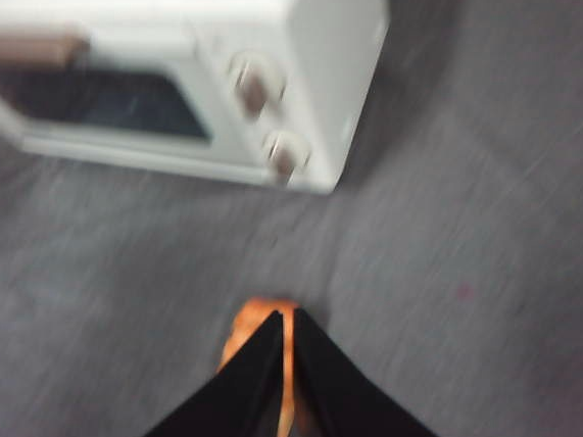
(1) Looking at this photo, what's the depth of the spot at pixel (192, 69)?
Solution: 11.7 inches
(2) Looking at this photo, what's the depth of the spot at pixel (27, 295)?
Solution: 17.2 inches
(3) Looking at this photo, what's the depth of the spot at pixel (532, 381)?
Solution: 12.1 inches
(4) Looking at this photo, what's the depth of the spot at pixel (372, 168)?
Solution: 16.6 inches
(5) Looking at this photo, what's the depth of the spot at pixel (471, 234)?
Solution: 14.5 inches
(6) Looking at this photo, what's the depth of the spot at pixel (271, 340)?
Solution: 4.0 inches
